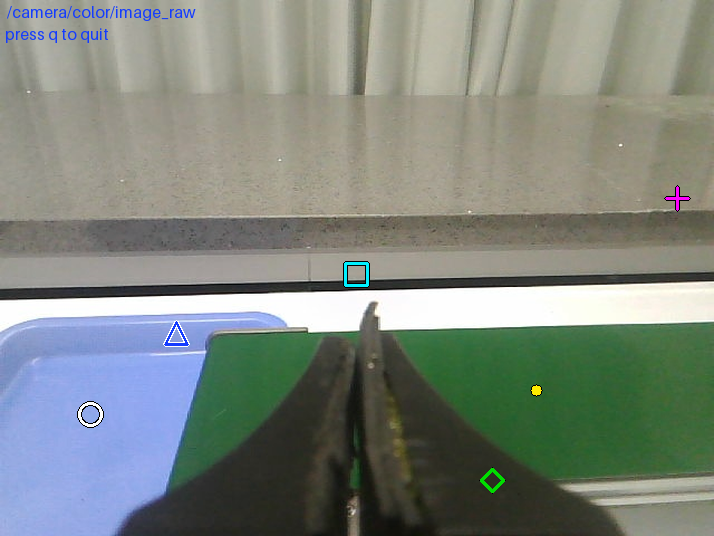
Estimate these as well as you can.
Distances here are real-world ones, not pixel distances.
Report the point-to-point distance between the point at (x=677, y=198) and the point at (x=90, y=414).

~64.4 cm

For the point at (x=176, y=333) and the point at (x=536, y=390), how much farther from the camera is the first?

Something like 12.5 cm.

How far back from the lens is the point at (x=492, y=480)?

Somewhere near 6.1 cm.

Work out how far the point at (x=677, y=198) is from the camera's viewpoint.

64.3 cm from the camera.

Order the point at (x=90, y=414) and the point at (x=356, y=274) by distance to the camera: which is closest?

Pretty sure it's the point at (x=90, y=414).

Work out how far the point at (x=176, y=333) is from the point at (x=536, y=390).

Just about 31.2 cm.

